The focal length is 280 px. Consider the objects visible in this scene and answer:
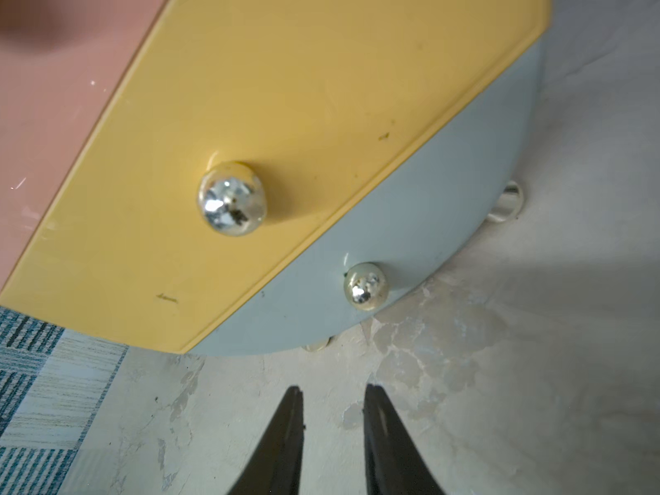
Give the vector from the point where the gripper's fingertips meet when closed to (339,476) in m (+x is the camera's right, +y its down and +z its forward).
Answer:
(0.004, 0.082, 0.076)

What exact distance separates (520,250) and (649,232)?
0.049 metres

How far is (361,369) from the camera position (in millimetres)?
193

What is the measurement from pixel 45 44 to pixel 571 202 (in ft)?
0.707

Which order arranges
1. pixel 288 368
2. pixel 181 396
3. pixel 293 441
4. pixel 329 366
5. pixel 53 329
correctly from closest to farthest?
1. pixel 293 441
2. pixel 329 366
3. pixel 288 368
4. pixel 181 396
5. pixel 53 329

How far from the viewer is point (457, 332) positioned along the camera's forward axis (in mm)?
161

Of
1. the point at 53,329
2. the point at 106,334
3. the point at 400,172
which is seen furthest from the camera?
the point at 53,329

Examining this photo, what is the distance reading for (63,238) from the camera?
0.099 meters

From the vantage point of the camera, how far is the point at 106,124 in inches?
2.99

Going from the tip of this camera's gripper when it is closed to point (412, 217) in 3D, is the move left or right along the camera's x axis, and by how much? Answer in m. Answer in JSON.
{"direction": "right", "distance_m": 0.034}

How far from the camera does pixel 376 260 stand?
0.138m

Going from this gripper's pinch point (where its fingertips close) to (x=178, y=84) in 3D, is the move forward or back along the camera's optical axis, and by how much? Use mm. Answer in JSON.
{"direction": "back", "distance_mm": 24}

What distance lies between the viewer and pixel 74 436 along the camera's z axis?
1.826ft

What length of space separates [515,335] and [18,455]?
80.7 centimetres

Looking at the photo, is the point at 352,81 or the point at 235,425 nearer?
the point at 352,81

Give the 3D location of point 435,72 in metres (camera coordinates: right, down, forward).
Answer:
(0.030, -0.047, 0.078)

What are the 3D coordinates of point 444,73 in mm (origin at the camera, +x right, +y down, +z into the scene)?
(33, -47, 79)

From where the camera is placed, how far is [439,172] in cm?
10.4

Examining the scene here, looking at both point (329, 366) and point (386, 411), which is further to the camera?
point (329, 366)

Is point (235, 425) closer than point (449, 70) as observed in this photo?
No

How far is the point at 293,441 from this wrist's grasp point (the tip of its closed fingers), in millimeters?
24

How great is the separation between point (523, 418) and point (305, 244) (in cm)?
12.4

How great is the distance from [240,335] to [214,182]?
0.334ft

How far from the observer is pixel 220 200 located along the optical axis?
3.12 inches

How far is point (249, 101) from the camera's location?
76 millimetres

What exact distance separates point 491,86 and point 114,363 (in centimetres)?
77.9

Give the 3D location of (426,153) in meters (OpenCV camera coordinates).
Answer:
(0.034, -0.031, 0.097)
